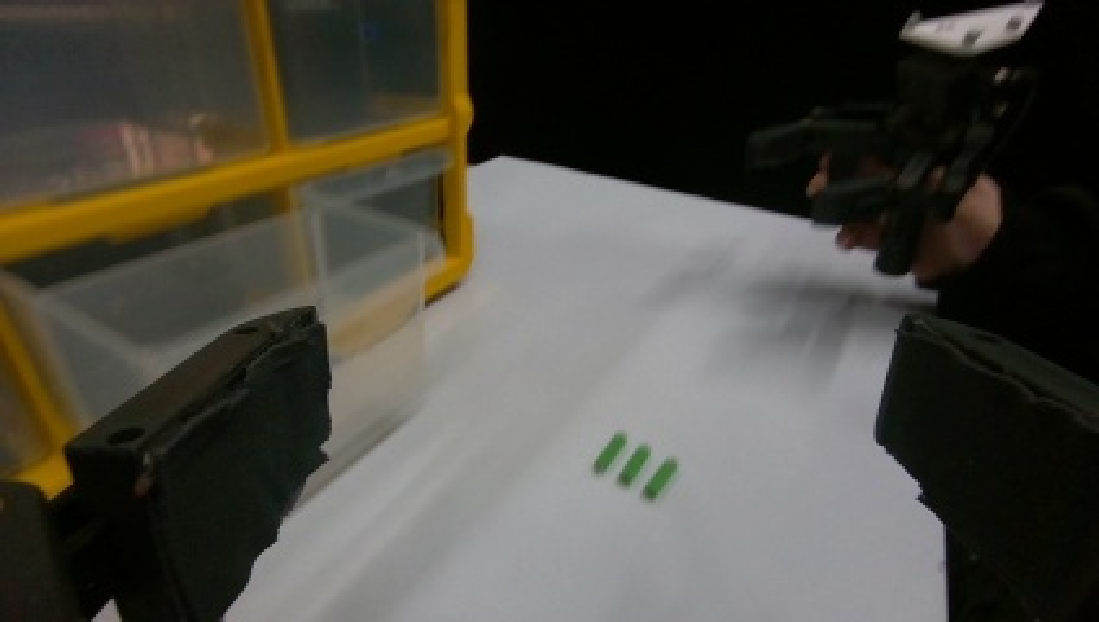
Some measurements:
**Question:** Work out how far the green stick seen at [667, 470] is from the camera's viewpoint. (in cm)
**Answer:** 26.7

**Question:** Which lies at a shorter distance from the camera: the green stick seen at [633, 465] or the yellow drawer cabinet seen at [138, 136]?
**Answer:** yellow drawer cabinet

